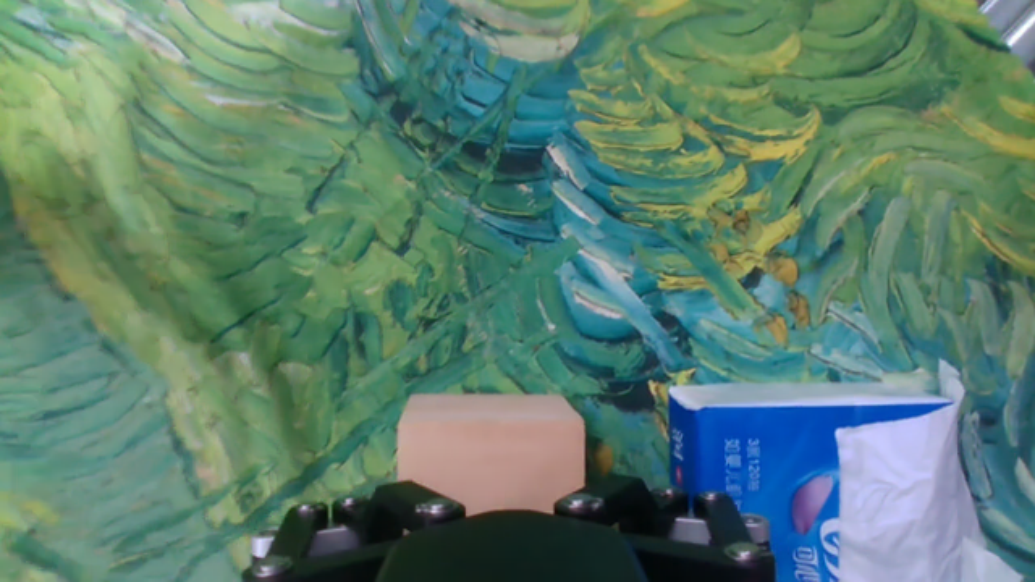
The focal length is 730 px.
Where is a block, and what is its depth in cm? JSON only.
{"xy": [490, 445], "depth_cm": 23.3}
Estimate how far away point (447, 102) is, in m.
0.292
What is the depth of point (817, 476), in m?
0.257
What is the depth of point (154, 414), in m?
0.280
